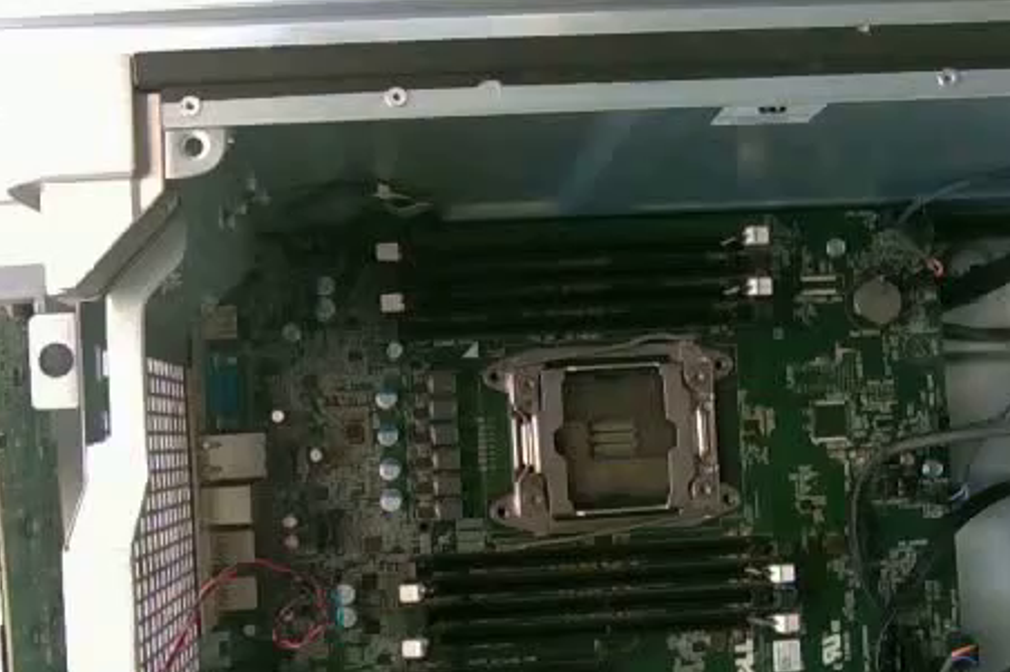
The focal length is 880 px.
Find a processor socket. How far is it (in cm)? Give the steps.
Position in the image: (613, 423)
Edge pixels: (515, 442), (714, 431)
Apparent size = √((714 − 515)² + (442 − 431)²) = 199 px
Real size ≈ 8.2 cm
Distance from the camera = focal length × real size / apparent size = 880 × 8.2 / 199 = 36.3 cm
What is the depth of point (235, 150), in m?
0.248
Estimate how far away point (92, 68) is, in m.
0.210
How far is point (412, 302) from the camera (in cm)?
36.0
